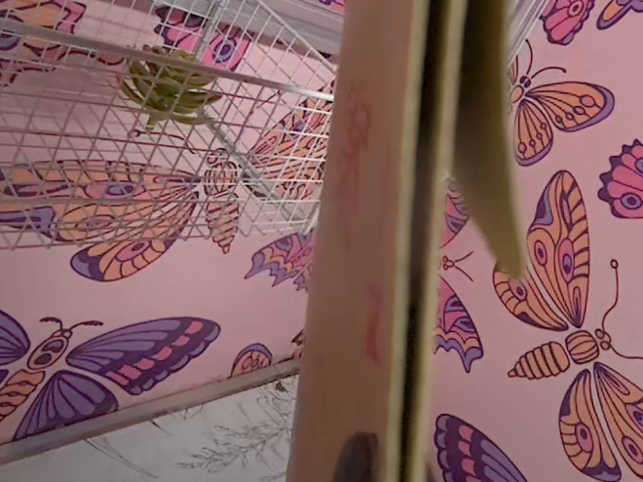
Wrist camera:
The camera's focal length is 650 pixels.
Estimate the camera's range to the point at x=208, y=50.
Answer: The point at x=208, y=50 has a depth from the camera of 49.2 cm.
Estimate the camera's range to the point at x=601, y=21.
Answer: The point at x=601, y=21 has a depth from the camera of 67.8 cm.
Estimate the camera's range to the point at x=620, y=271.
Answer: The point at x=620, y=271 has a depth from the camera of 68.1 cm.
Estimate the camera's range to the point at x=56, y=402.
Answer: The point at x=56, y=402 has a depth from the camera of 63.6 cm.
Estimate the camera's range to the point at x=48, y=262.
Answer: The point at x=48, y=262 has a depth from the camera of 52.8 cm.
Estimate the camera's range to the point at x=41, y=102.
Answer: The point at x=41, y=102 has a depth from the camera of 43.3 cm.
